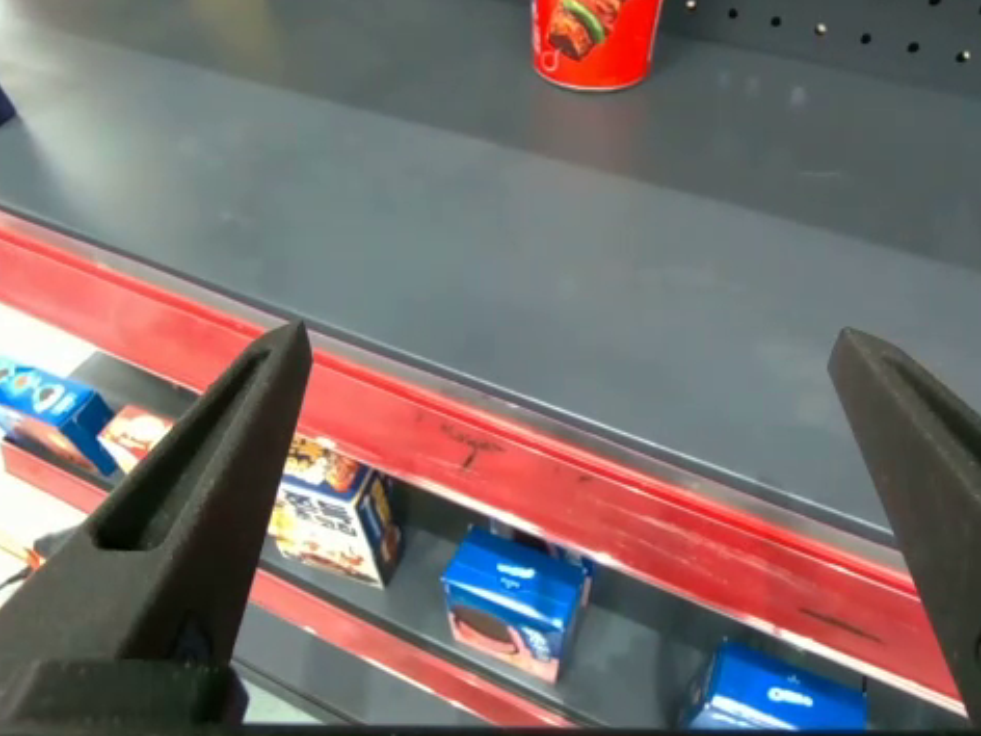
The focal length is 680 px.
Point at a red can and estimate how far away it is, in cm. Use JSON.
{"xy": [593, 25], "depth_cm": 35.7}
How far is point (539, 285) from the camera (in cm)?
28.7
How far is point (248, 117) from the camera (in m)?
0.35
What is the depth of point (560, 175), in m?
0.33
